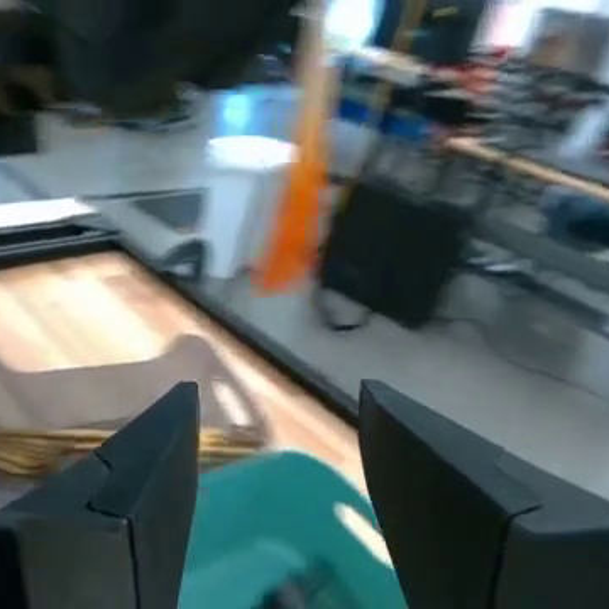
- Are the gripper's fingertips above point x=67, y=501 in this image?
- yes
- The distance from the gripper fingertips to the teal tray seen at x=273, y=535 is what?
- 322 millimeters
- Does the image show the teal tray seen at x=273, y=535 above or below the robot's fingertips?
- below
